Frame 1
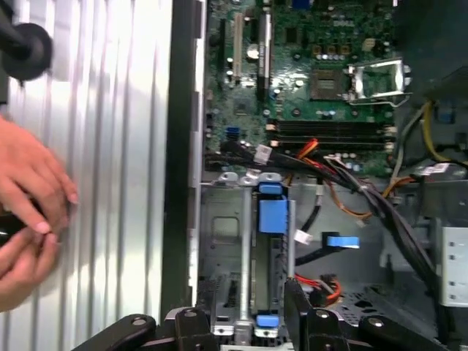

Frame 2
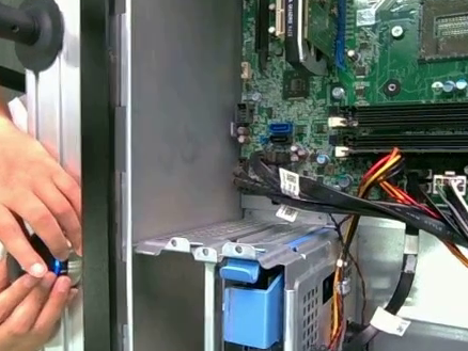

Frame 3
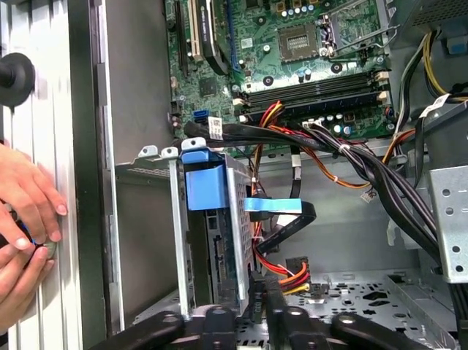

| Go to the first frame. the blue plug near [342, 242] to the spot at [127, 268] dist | 30.3 cm |
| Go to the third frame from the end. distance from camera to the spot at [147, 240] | 39.5 cm |
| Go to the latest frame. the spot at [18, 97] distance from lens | 43.1 cm |
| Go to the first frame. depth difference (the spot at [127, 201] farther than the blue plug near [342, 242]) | 19.6 cm |
